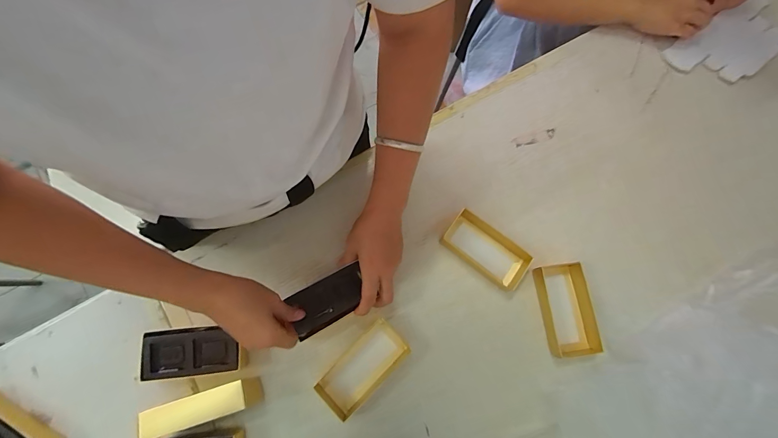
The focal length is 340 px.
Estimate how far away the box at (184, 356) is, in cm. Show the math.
Opposite edges: (140, 358), (239, 348)
True size ≈ 12.3 cm
Size in pixels = sqrt((239 - 140)^2 + (358 - 348)^2) = 100 px
Distance = focal length * true size / size in pixels = 340 * 12.3 / 100 = 41.8 cm
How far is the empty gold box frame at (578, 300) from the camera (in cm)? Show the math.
Opposite edges: (557, 264), (577, 356)
True size ≈ 12.5 cm
Size in pixels = sqrt((577 - 557)^2 + (356 - 264)^2) = 94 px
Distance = focal length * true size / size in pixels = 340 * 12.5 / 94 = 45.2 cm
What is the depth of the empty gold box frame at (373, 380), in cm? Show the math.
Opposite edges: (397, 332), (326, 404)
True size ≈ 12.7 cm
Size in pixels = sqrt((397 - 326)^2 + (404 - 332)^2) = 101 px
Distance = focal length * true size / size in pixels = 340 * 12.7 / 101 = 42.8 cm
